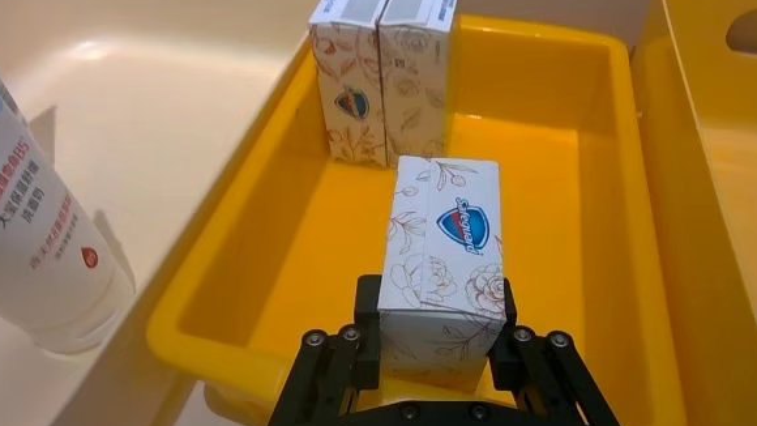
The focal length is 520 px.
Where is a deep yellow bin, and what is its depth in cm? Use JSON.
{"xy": [270, 271], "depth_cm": 25.8}
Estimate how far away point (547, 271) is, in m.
0.277
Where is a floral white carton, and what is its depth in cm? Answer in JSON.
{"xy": [441, 293], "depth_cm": 14.8}
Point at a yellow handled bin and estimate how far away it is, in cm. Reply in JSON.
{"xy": [726, 81], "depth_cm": 32.7}
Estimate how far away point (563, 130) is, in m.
0.347
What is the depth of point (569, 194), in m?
0.312
